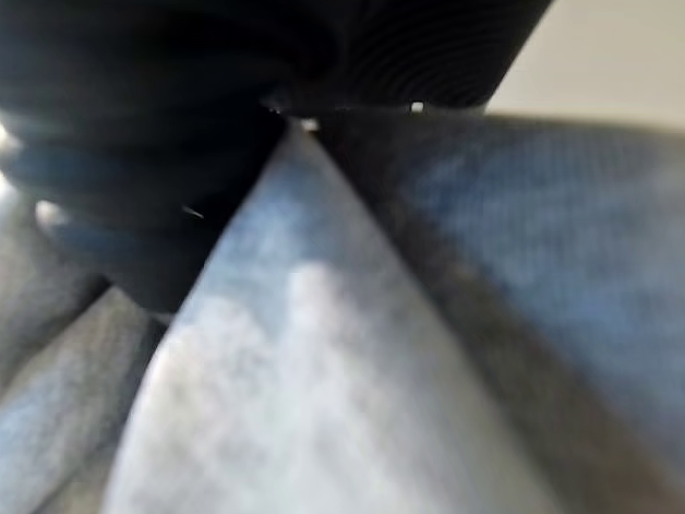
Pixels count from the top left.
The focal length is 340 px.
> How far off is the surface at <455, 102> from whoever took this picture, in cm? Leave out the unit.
8
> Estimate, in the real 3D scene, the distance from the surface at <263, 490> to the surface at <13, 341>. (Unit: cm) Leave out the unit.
6
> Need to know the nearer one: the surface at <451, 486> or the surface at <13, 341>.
surface at <451, 486>
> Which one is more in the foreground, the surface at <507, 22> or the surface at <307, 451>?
surface at <307, 451>
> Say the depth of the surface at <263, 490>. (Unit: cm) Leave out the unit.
4
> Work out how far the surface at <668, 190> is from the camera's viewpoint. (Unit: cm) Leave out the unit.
5
